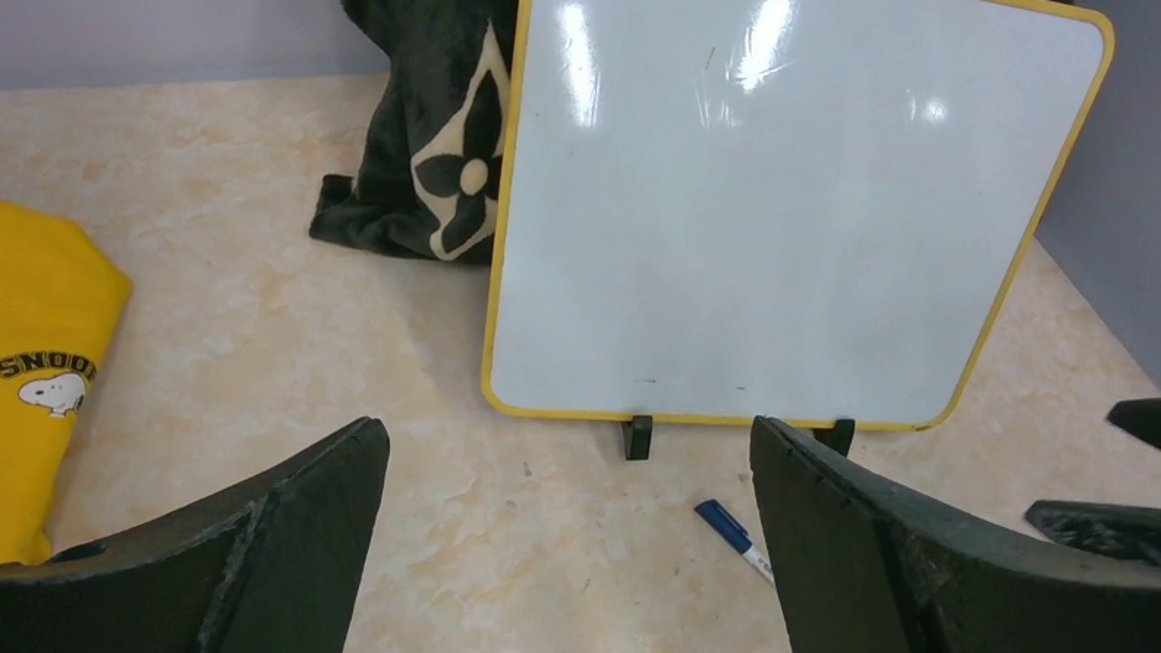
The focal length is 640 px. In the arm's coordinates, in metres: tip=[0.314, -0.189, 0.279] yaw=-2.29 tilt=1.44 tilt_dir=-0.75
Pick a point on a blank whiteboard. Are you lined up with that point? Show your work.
Blank whiteboard: pixel (786, 157)
Where the gripper would land if it went straight down: (479, 624)
Gap right in the picture ≈ 0.146 m
Gap up in the picture ≈ 0.225 m
Picture right, in the arm's axes = (cos(yaw), sin(yaw)) = (cos(-2.29), sin(-2.29)) = (-0.659, -0.752)
Picture up, in the arm's axes = (-sin(yaw), cos(yaw)) = (0.752, -0.659)
Move = gap right × picture right + gap up × picture up = 0.146 × (-0.659, -0.752) + 0.225 × (0.752, -0.659) = (0.073, -0.258) m
Target = tip + move = (0.314, -0.189) + (0.073, -0.258) = (0.387, -0.447) m
Distance to move = √(0.073² + (-0.258)²) = 0.268 m
Lined up (within 0.02 m)? 0.268 ≥ 0.02, so no
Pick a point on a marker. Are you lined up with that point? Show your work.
Marker: pixel (713, 512)
Where the gripper would land if it went straight down: (479, 624)
Gap right in the picture ≈ 0.150 m
Gap up in the picture ≈ 0.072 m
Picture right, in the arm's axes = (cos(yaw), sin(yaw)) = (cos(-2.29), sin(-2.29)) = (-0.659, -0.752)
Picture up, in the arm's axes = (-sin(yaw), cos(yaw)) = (0.752, -0.659)
Move = gap right × picture right + gap up × picture up = 0.150 × (-0.659, -0.752) + 0.072 × (0.752, -0.659) = (-0.045, -0.160) m
Target = tip + move = (0.314, -0.189) + (-0.045, -0.160) = (0.269, -0.349) m
Distance to move = √((-0.045)² + (-0.160)²) = 0.166 m
Lined up (within 0.02 m)? 0.166 ≥ 0.02, so no
